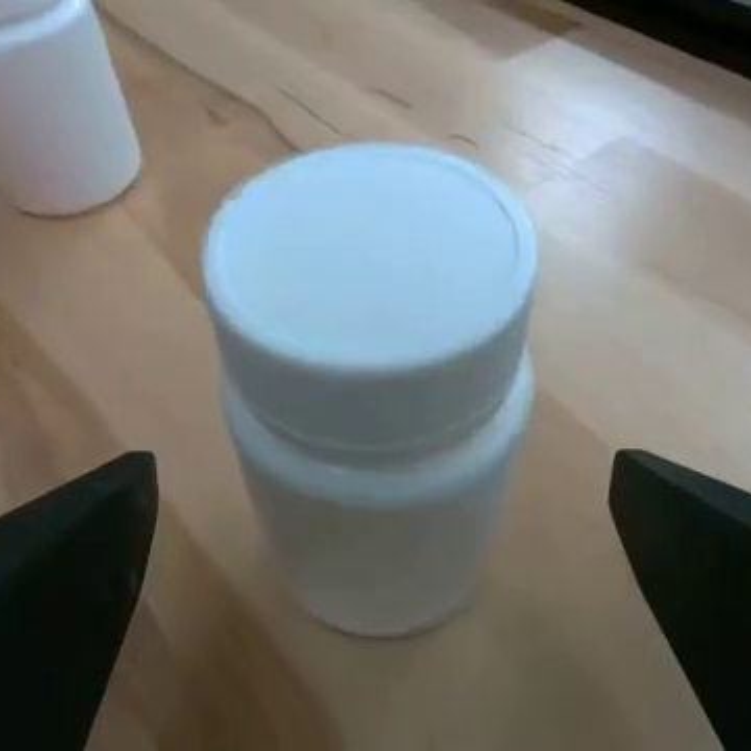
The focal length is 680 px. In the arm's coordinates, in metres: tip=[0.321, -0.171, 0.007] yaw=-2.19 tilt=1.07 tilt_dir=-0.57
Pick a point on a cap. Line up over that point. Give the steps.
Cap: at (372, 243)
Spot straight below the gripper: (404, 488)
Error right in the picture ≈ -0.002 m
Error up in the picture ≈ 0.000 m
Picture right, in the arm's axes = (cos(yaw), sin(yaw)) = (cos(-2.19), sin(-2.19)) = (-0.580, -0.814)
Picture up, in the arm's axes = (-sin(yaw), cos(yaw)) = (0.814, -0.580)
Move = error right × picture right + error up × picture up = -0.002 × (-0.580, -0.814) + 0.000 × (0.814, -0.580) = (0.001, 0.002) m
New position = tip + move = (0.321, -0.171) + (0.001, 0.002) = (0.322, -0.169) m
Distance to move = √(0.001² + 0.002²) = 0.002 m
Already lined up (within 0.02 m)? 0.002 < 0.02, so yes
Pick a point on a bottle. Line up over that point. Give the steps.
Bottle: at (19, 49)
Spot straight below the gripper: (404, 488)
Error right in the picture ≈ -0.081 m
Error up in the picture ≈ 0.101 m
Picture right, in the arm's axes = (cos(yaw), sin(yaw)) = (cos(-2.19), sin(-2.19)) = (-0.580, -0.814)
Picture up, in the arm's axes = (-sin(yaw), cos(yaw)) = (0.814, -0.580)
Move = error right × picture right + error up × picture up = -0.081 × (-0.580, -0.814) + 0.101 × (0.814, -0.580) = (0.129, 0.007) m
New position = tip + move = (0.321, -0.171) + (0.129, 0.007) = (0.450, -0.164) m
Distance to move = √(0.129² + 0.007²) = 0.129 m
Already lined up (within 0.02 m)? 0.129 ≥ 0.02, so no
